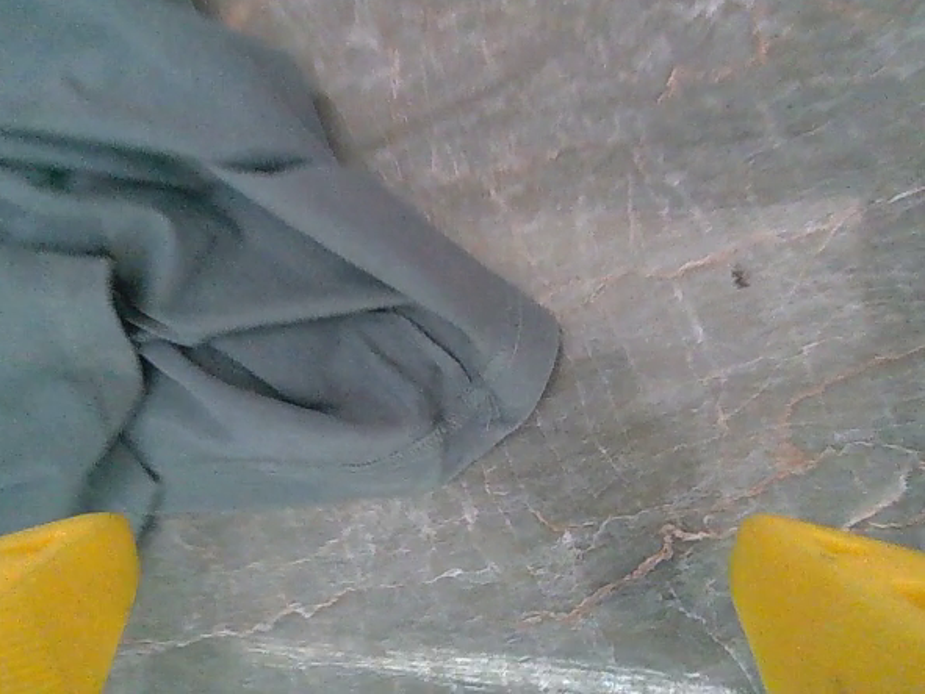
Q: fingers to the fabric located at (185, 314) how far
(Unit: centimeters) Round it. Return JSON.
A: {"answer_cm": 16}
